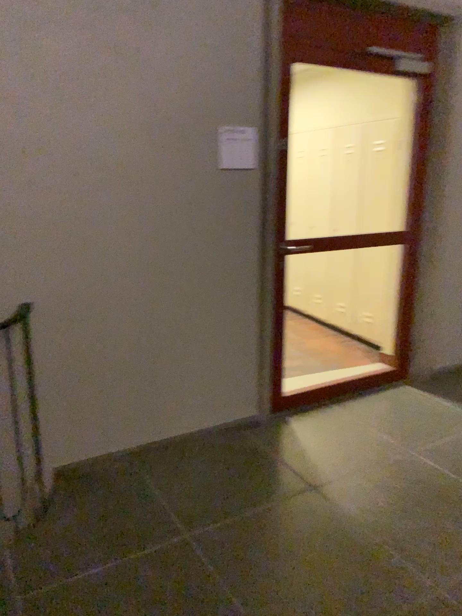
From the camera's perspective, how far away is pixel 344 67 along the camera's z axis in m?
2.93

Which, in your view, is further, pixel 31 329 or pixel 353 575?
pixel 31 329

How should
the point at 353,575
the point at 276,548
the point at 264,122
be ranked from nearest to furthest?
1. the point at 353,575
2. the point at 276,548
3. the point at 264,122

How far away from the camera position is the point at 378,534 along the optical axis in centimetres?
215

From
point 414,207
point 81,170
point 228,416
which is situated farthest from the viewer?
point 414,207

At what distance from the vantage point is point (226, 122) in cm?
260

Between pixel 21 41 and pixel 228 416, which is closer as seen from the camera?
pixel 21 41

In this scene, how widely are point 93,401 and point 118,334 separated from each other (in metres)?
0.36

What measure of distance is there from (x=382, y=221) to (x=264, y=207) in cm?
172

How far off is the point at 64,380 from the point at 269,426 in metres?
1.24

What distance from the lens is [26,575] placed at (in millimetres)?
1938

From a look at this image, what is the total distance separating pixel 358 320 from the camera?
4.59 metres

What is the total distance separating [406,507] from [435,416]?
1.03 metres

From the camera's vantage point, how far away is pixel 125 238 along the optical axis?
248 centimetres

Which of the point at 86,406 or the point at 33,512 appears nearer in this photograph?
the point at 33,512

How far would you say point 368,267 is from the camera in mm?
4418

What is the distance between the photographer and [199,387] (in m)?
2.87

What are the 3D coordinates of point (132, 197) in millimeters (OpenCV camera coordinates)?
(-466, -496, 2449)

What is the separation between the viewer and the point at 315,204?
494 centimetres

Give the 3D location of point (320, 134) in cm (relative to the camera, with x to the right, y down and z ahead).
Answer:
(84, -155, 478)

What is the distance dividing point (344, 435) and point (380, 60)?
7.26 feet

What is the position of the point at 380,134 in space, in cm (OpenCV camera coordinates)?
(119, -132, 409)

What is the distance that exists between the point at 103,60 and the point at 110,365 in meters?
1.42
